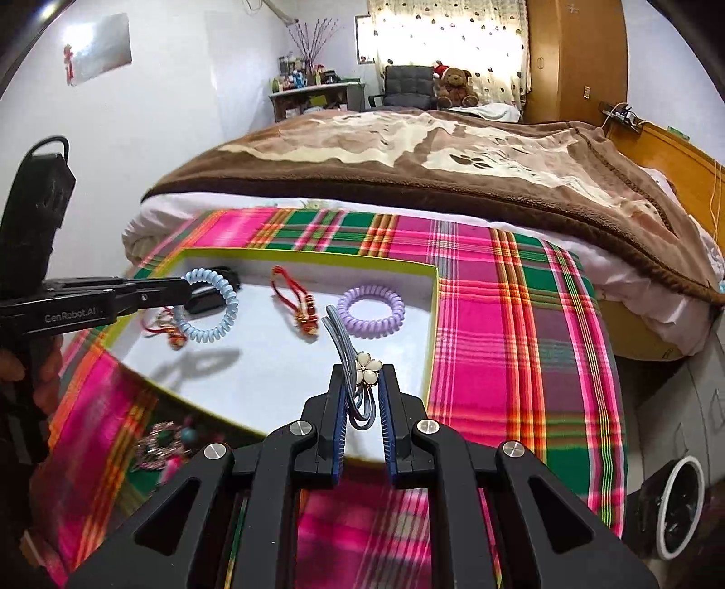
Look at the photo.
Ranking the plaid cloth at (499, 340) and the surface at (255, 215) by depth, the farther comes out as the surface at (255, 215).
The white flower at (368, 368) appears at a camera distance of 12.9cm.
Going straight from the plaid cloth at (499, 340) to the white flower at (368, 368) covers 12.3cm.
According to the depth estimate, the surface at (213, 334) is 17.6cm from the camera.
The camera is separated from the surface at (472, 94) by 168.2cm.
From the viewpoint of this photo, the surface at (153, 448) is 13.6cm away.
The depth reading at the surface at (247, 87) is 155.5cm.
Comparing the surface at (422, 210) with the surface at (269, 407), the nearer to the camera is the surface at (269, 407).
